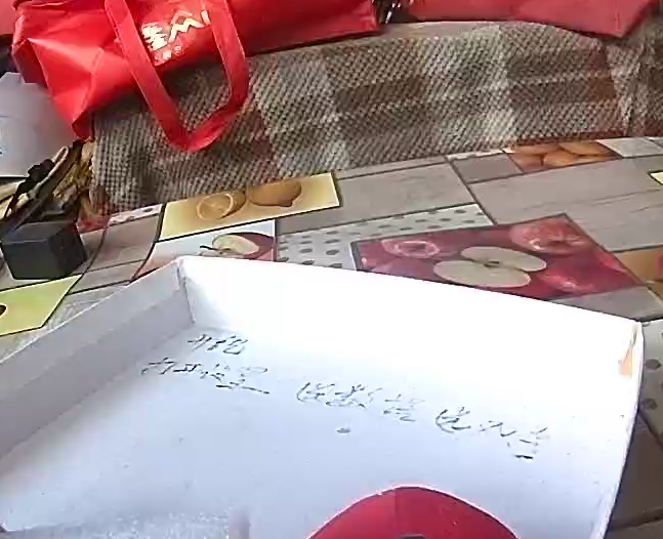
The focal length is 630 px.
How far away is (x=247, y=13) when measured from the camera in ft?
2.052

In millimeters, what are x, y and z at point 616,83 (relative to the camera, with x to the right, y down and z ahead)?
(320, -209, 626)

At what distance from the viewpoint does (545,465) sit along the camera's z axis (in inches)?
8.64

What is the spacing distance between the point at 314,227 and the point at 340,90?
26.0cm

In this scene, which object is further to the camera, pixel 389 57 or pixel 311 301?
pixel 389 57

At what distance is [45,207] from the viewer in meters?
0.775

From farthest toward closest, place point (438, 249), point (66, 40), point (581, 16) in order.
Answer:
1. point (66, 40)
2. point (581, 16)
3. point (438, 249)

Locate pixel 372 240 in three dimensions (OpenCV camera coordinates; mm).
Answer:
(29, -21, 442)

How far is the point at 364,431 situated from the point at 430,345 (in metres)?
0.049

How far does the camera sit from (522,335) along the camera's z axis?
246 mm

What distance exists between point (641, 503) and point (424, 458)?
0.086m

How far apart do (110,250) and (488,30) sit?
0.458 metres

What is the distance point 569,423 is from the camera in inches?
9.30

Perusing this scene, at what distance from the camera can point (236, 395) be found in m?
0.285

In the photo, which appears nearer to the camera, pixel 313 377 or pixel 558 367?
pixel 558 367

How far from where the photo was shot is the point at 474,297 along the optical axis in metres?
0.259

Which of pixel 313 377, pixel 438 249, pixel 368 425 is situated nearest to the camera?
pixel 368 425

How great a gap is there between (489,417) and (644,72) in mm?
551

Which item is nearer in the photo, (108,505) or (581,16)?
(108,505)

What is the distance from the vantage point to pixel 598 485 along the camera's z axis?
0.206 m

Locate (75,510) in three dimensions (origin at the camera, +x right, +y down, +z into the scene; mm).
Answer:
(-98, 93, 218)

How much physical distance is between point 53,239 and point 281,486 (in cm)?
34.6

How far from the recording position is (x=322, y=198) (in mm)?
533
